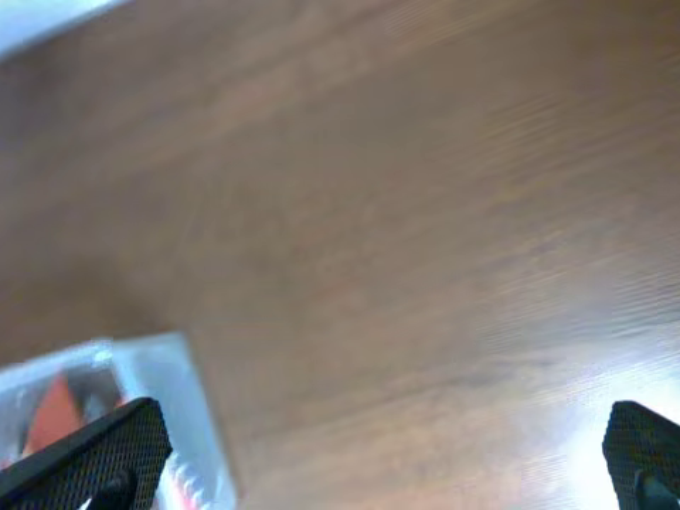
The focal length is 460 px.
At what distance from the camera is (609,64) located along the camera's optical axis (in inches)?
13.26

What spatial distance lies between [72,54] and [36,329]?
0.830ft

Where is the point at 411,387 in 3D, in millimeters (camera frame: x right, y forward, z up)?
(59, 373, -109)

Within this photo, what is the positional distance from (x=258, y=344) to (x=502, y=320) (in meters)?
0.205

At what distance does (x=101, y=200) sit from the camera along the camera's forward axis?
0.431m

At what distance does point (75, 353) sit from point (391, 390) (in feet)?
0.949

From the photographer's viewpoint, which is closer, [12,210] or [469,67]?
[469,67]

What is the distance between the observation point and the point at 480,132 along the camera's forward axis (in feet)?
1.177

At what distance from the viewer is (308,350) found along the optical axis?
39.2 centimetres

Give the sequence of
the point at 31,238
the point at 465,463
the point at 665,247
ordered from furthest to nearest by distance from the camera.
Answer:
the point at 31,238
the point at 465,463
the point at 665,247

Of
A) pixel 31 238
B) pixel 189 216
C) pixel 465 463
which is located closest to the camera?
pixel 465 463

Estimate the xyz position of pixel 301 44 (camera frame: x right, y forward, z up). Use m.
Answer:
(-0.032, 0.389, 0.177)

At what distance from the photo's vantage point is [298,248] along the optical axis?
15.45 inches

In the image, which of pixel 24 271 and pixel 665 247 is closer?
pixel 665 247

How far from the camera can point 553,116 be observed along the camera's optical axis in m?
0.347

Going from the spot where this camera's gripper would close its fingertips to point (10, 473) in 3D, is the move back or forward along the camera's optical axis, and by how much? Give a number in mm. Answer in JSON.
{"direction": "back", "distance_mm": 27}

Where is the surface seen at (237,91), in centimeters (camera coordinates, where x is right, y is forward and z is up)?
(-8.7, 40.2, 14.0)

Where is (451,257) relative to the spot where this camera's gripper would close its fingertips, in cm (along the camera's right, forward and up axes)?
(8.2, 27.1, 3.3)

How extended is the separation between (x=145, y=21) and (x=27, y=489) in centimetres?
44.6

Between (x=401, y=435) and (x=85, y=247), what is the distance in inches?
12.81

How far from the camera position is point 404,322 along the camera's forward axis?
37.4cm

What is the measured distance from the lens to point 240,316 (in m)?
0.404

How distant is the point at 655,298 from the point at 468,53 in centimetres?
24.2

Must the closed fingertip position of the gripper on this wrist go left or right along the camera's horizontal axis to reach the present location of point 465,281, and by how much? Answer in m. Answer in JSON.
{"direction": "right", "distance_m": 0.093}

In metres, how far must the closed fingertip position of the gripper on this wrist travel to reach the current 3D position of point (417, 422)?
0.302

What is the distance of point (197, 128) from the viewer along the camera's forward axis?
0.410 metres
